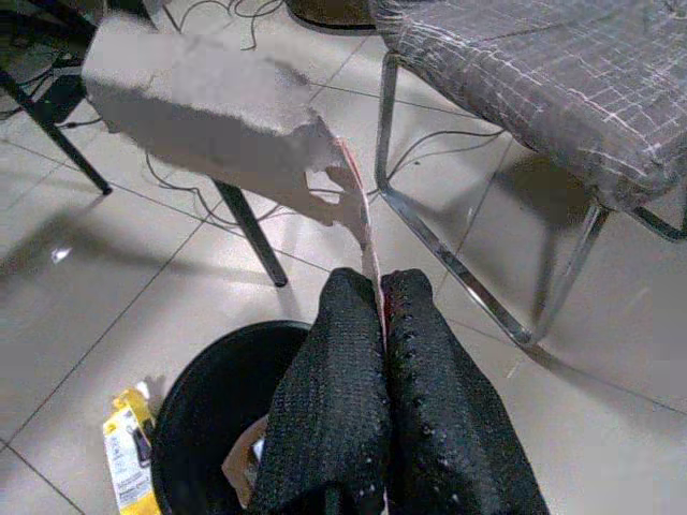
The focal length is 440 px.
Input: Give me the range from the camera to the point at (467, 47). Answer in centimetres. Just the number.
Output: 51.0
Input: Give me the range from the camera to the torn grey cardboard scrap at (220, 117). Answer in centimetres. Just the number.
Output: 9.8
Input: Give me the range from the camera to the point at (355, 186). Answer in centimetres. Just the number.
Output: 10.5
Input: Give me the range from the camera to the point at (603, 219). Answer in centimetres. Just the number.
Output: 46.8
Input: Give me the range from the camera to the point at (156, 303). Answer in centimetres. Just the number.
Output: 88.6
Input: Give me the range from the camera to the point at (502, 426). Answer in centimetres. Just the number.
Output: 6.2
